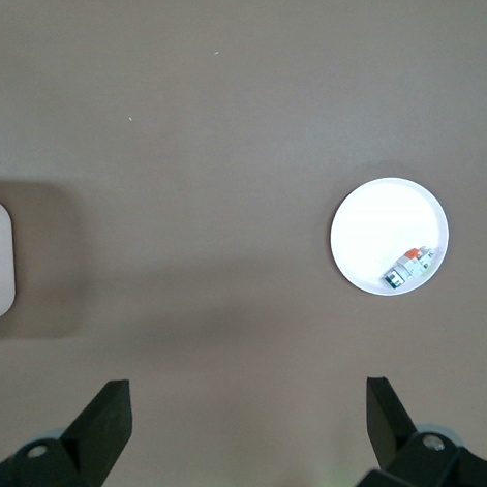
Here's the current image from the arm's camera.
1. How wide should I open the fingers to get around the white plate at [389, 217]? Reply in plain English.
roughly 18.5cm
